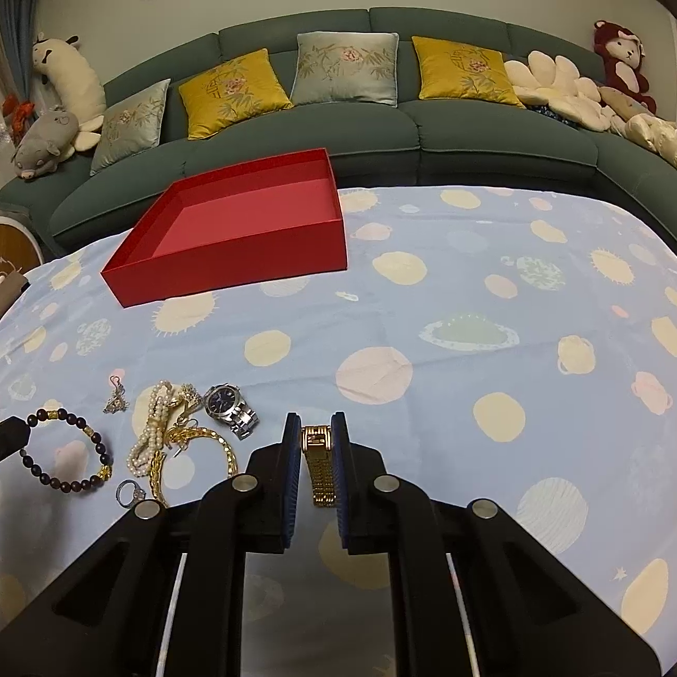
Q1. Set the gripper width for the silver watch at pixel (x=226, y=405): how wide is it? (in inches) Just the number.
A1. 0.8

